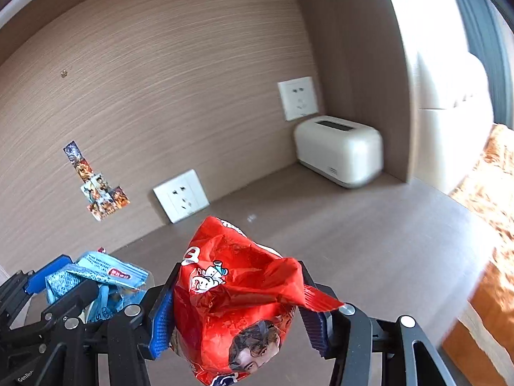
Checking the cream toaster against the white socket, the farther from the camera turns out to be the white socket.
In reality, the white socket is 89mm wide.
Along the camera's viewing axis, the red wrapper is 82mm out.
